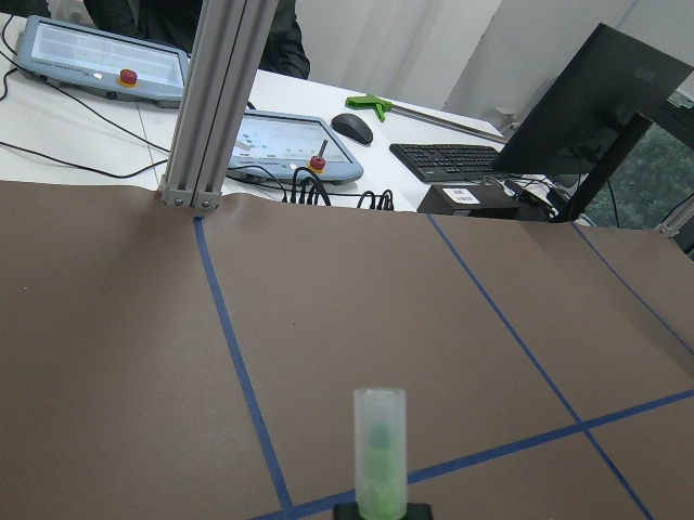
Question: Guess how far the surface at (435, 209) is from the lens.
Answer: Approximately 103.5 cm.

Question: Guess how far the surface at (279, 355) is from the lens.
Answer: Approximately 50.7 cm.

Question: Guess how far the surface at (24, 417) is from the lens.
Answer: Approximately 37.1 cm.

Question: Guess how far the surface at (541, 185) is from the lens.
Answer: Approximately 144.6 cm.

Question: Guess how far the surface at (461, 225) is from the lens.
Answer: Approximately 87.1 cm.

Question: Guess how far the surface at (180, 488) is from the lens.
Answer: Approximately 37.8 cm.

